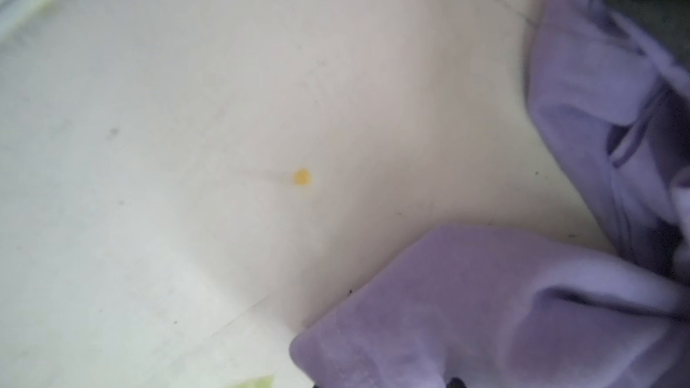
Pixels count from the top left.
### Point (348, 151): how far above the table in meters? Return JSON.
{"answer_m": 0.000}

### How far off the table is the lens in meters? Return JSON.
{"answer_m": 0.087}

